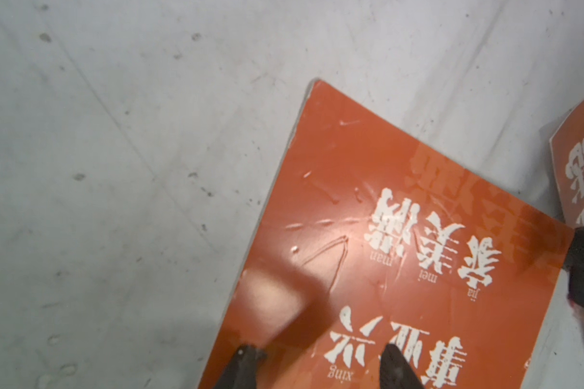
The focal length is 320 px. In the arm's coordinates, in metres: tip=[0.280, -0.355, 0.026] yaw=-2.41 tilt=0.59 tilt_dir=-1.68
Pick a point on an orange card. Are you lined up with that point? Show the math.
Orange card: at (410, 256)
Spot straight below the gripper: (296, 342)
Gap right in the picture ≈ 0.046 m
Gap up in the picture ≈ 0.019 m
Picture right, in the arm's axes = (cos(yaw), sin(yaw)) = (cos(-2.41), sin(-2.41)) = (-0.744, -0.668)
Picture up, in the arm's axes = (-sin(yaw), cos(yaw)) = (0.668, -0.744)
Move = gap right · picture right + gap up · picture up = 0.046 · (-0.744, -0.668) + 0.019 · (0.668, -0.744) = (-0.022, -0.045) m
New position = tip + move = (0.280, -0.355) + (-0.022, -0.045) = (0.258, -0.400) m
Distance to move = √((-0.022)² + (-0.045)²) = 0.050 m
Lined up (within 0.02 m)? 0.050 ≥ 0.02, so no
